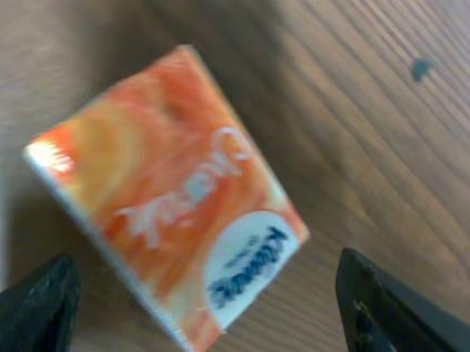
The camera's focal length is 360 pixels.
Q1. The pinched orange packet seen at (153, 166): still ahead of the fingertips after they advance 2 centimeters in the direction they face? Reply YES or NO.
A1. NO

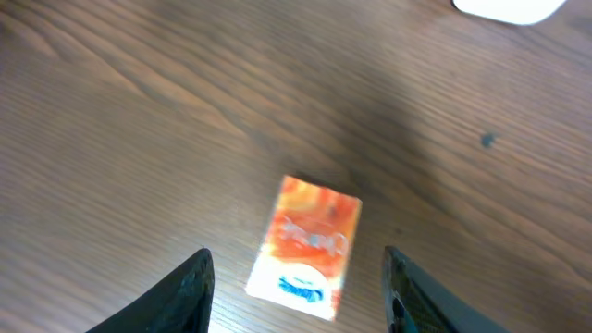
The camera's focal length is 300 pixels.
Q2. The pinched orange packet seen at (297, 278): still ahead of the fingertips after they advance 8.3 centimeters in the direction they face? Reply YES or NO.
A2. NO

